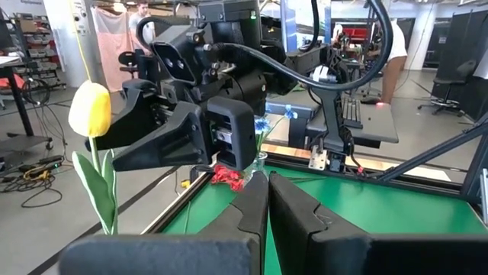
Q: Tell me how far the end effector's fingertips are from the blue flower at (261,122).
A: 0.377 m
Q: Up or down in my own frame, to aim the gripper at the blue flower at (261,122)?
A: down
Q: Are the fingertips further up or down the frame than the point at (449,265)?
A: up
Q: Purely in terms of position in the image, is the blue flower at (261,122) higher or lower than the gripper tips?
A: higher
